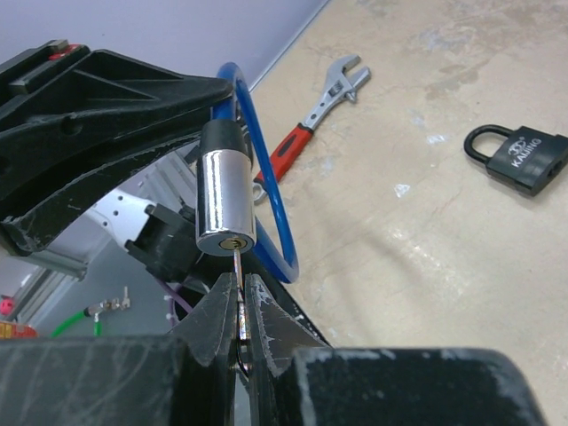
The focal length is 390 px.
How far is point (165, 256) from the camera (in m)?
0.427
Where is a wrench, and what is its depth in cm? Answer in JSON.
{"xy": [341, 84], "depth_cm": 53.7}
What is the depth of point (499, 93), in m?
0.417
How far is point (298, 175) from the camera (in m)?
0.539
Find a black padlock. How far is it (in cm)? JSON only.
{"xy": [529, 160], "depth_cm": 35.1}
